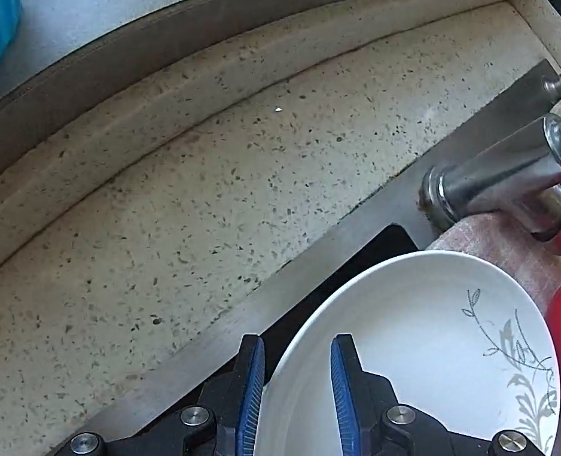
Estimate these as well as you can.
Prompt: Work out how far the spot at (178, 129) is from the camera's viewpoint.
Options: 12.9 cm | 19.3 cm
Response: 19.3 cm

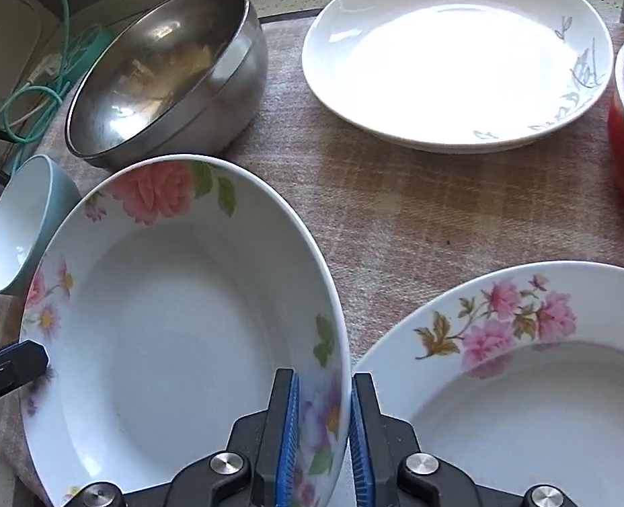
Prompt: Work out how far the spot at (200, 234) is from the camera's viewpoint.
Options: 33.6 cm | 16.5 cm
Response: 16.5 cm

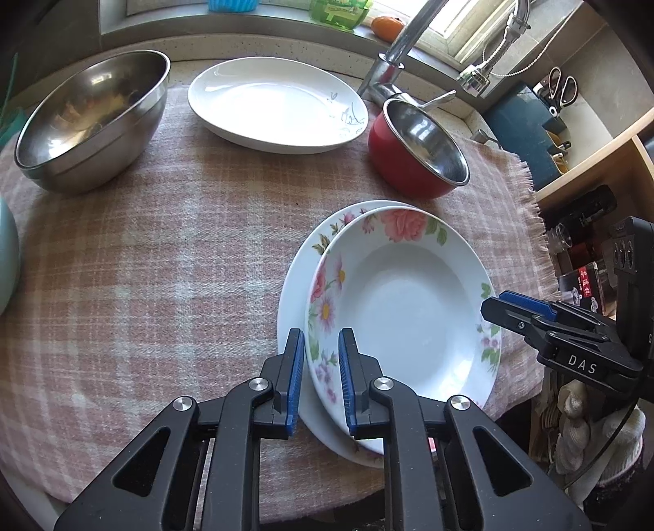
Prompt: Work out how far the spot at (510, 214) is from the camera's viewpoint.
Options: 33.1 cm | 17.3 cm
Response: 33.1 cm

